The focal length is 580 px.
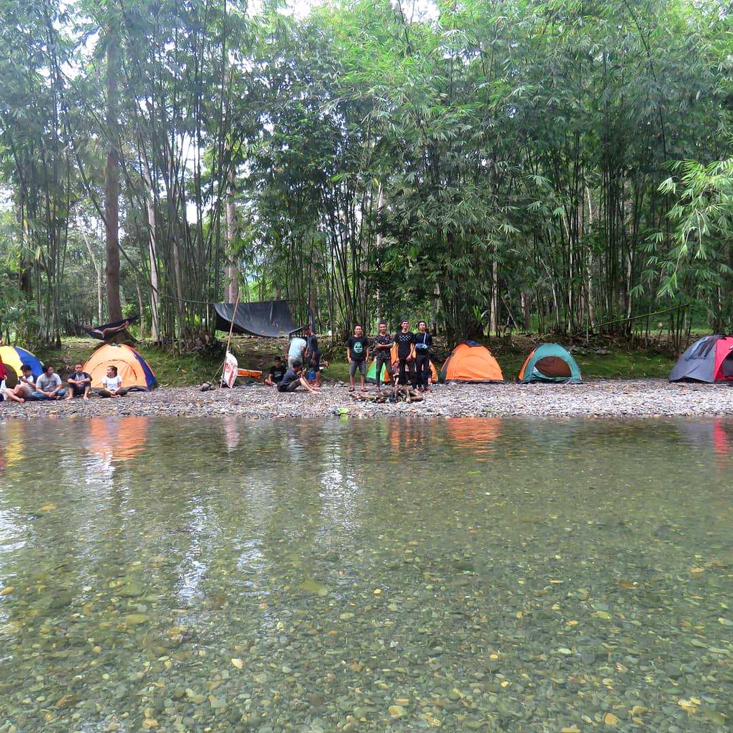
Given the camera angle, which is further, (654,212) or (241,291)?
(241,291)

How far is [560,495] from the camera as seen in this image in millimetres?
4129

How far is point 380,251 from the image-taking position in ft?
50.6

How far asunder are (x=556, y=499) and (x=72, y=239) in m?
27.8

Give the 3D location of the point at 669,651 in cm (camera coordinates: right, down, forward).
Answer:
(108, 102, 208)

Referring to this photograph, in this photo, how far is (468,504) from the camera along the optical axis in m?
3.94

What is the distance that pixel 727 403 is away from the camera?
9695mm

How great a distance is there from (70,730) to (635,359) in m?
16.2

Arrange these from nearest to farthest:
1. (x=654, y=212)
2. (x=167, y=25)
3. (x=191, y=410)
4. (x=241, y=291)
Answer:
1. (x=191, y=410)
2. (x=167, y=25)
3. (x=654, y=212)
4. (x=241, y=291)

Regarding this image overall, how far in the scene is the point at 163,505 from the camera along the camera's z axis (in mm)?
3982

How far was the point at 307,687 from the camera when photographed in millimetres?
1907

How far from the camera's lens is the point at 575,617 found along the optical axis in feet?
7.66

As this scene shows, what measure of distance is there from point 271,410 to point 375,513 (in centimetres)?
602

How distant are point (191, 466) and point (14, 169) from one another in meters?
12.6

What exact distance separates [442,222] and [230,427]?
7.53 meters

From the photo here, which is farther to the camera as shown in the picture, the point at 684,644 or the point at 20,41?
the point at 20,41

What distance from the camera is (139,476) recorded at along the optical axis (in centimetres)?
491

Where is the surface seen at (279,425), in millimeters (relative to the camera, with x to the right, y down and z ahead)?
(-1209, 820, 8125)

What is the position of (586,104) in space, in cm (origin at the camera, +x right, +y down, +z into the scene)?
(522, -622, 1378)

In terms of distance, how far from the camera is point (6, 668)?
202cm

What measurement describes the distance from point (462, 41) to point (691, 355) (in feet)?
29.0

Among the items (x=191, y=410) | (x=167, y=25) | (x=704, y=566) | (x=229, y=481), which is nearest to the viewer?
(x=704, y=566)
